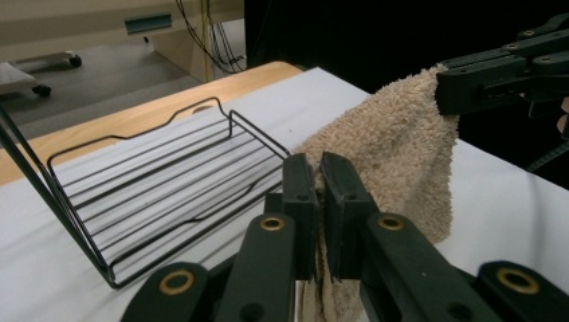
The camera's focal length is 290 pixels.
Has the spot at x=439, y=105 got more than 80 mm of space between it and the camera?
yes
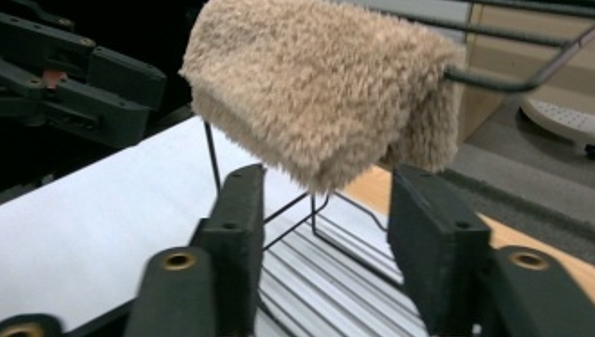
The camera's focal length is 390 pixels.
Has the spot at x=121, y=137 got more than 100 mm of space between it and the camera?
yes
